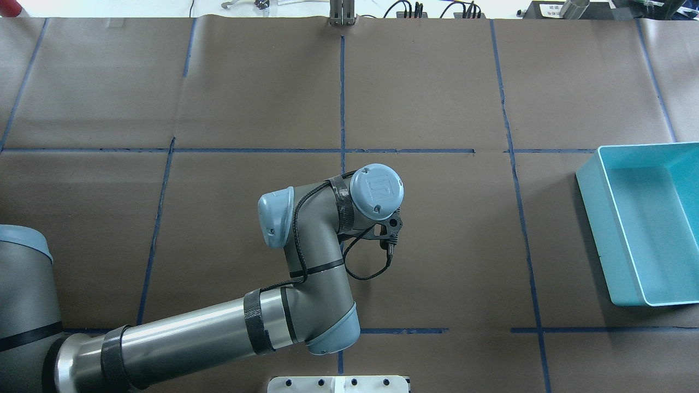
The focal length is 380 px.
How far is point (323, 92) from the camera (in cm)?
95.7
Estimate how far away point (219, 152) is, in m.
0.894
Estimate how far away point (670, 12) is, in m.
1.120
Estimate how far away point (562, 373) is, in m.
0.733
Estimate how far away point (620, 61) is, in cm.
98.7
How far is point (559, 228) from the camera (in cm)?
83.1
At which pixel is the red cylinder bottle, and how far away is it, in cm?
(8, 8), 114.1 cm
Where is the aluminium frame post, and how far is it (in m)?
(341, 12), 0.991 m
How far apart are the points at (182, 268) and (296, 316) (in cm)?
42.8
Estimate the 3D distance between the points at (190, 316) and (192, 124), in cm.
58.2
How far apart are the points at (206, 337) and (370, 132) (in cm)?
60.2
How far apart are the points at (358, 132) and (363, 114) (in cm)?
5.1
